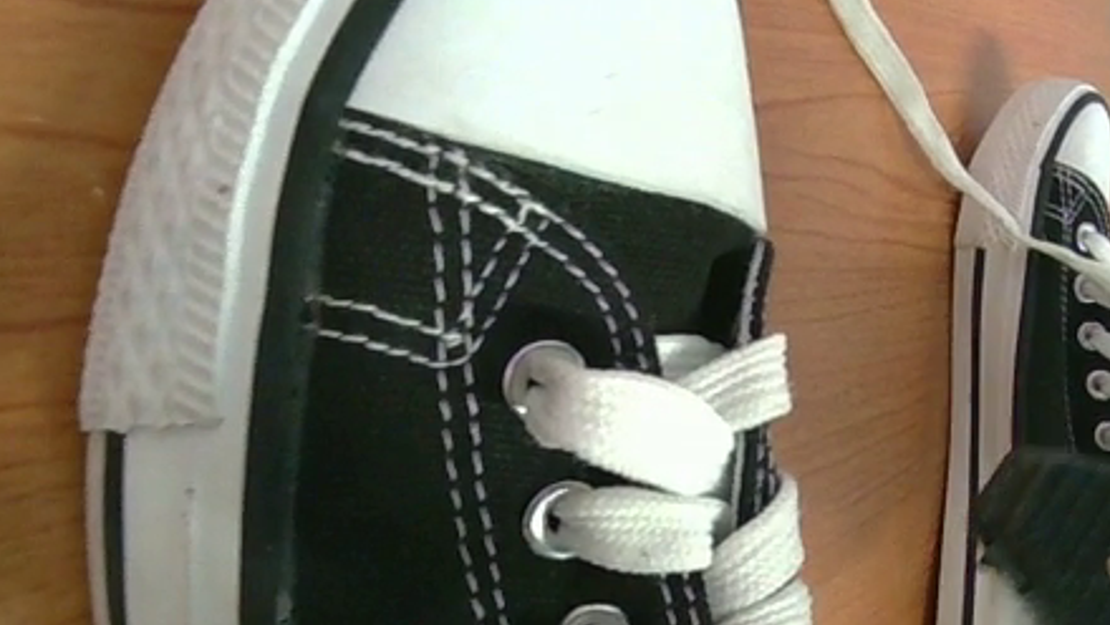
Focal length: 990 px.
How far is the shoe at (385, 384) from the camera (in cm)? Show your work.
Physical size: about 7.9 cm
Opposite edges: (82, 414), (780, 345)
Size in the image = sqrt((780 - 82)^2 + (414 - 345)^2) = 701 px
Depth = focal length * physical size / size in the image = 990 * 7.9 / 701 = 11.2 cm
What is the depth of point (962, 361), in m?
0.328
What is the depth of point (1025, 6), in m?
0.419
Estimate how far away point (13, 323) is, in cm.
10.0
